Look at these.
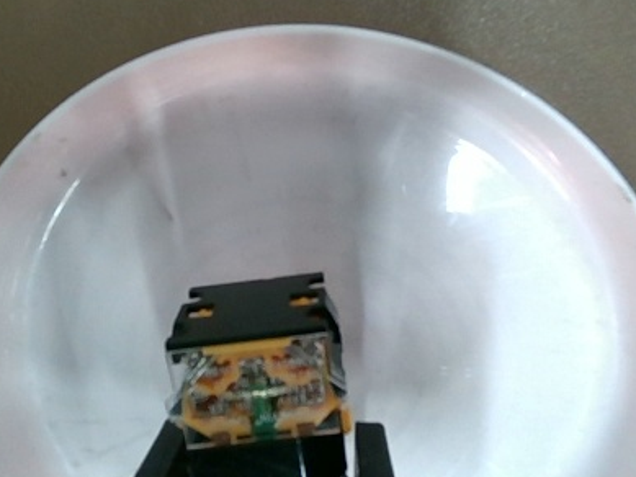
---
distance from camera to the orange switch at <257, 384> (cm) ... 13.1
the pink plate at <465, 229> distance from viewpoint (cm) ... 15.8
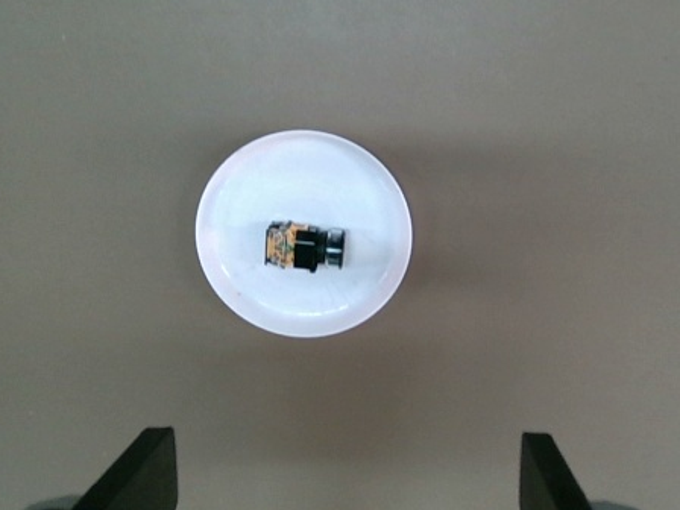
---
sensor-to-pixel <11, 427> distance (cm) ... 59.5
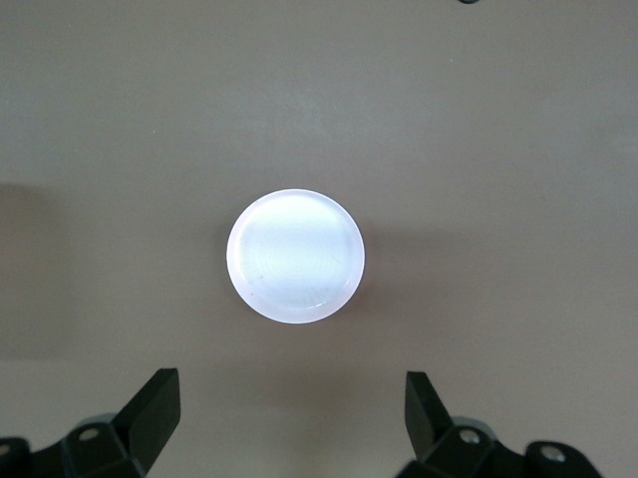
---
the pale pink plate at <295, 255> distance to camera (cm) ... 53.3
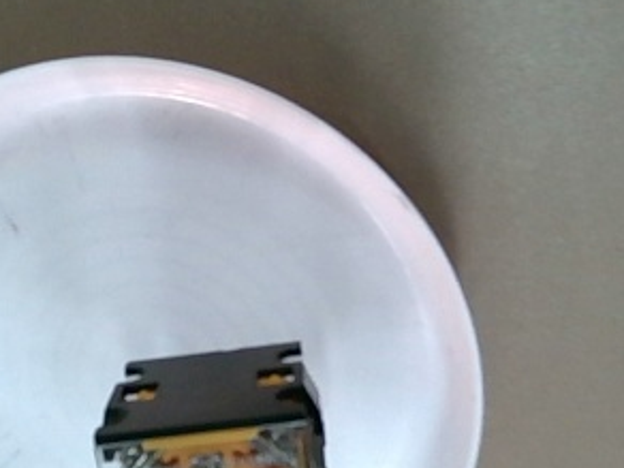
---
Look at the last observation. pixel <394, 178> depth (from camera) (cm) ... 22.1
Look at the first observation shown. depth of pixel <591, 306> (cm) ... 15.9
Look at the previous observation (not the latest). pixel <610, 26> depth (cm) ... 48.0
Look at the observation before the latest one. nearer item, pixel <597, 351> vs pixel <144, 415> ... pixel <144, 415>
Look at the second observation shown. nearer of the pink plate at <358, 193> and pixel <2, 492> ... pink plate at <358, 193>
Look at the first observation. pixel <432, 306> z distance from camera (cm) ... 16.6
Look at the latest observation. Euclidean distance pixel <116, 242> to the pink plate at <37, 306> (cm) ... 3.1
